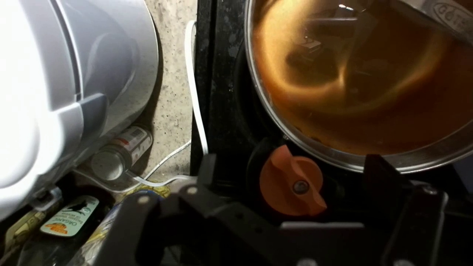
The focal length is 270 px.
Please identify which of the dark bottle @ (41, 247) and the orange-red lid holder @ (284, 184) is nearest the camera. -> the orange-red lid holder
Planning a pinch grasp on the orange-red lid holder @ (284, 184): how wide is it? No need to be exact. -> approx. 6 cm
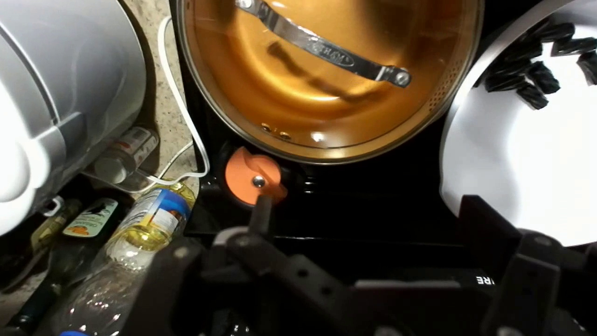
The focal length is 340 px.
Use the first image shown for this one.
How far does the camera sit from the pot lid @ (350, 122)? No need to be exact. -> approx. 34 cm
